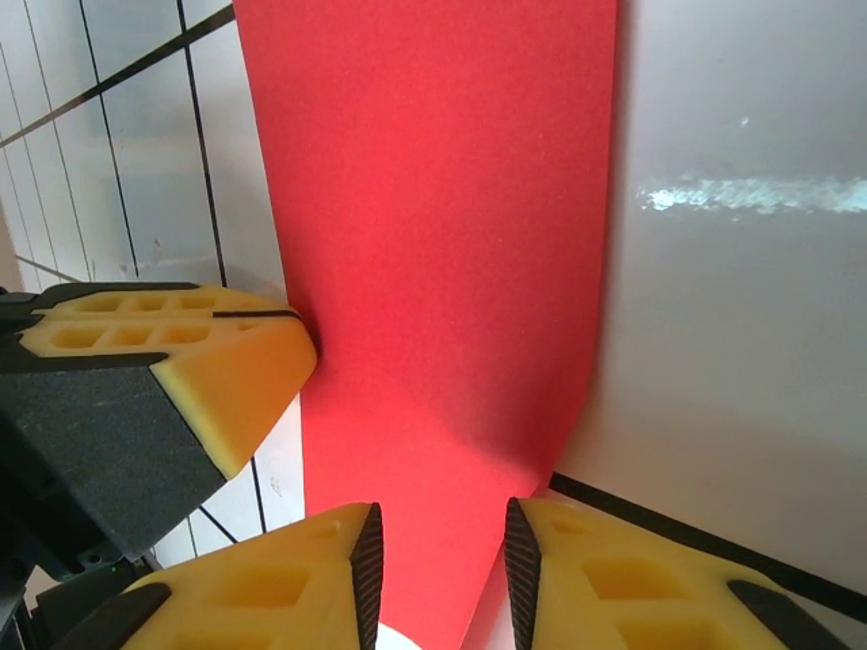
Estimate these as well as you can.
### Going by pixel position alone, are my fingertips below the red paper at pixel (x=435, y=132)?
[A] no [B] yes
B

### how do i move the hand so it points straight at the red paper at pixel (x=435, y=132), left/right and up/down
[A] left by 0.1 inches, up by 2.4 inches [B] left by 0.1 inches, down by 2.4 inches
A

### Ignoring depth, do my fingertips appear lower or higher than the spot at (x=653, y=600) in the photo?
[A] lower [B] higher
B

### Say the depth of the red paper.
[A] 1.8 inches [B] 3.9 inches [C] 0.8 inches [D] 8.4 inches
B

